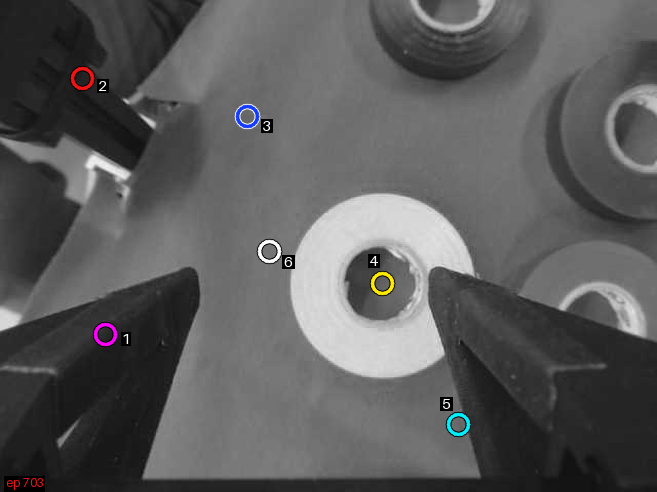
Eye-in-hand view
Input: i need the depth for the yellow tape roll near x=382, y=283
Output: about 28.0 centimeters
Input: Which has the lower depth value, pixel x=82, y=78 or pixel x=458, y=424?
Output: pixel x=82, y=78
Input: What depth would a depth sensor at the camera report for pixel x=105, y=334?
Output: about 10.3 centimeters
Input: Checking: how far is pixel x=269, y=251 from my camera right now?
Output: about 28.0 centimeters
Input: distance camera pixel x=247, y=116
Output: about 28.1 centimeters
